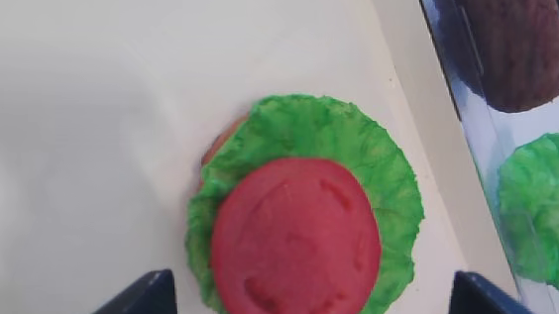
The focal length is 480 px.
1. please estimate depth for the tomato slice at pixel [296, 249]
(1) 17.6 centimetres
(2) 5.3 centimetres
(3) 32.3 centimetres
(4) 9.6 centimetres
(1)
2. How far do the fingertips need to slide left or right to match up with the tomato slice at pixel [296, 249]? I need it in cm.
Left 0.5 centimetres.
